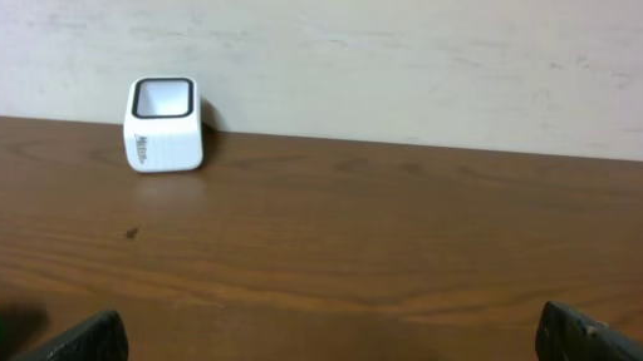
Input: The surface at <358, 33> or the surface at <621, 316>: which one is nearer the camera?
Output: The surface at <621, 316>, it seems.
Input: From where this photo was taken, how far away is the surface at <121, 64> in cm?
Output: Approximately 59.3 cm.
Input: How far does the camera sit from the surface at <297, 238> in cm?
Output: I'd estimate 40.0 cm.
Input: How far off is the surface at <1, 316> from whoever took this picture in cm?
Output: About 29.9 cm.
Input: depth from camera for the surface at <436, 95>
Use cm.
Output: Maybe 57.9 cm.
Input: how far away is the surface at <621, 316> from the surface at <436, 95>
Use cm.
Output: The distance is about 35.3 cm.
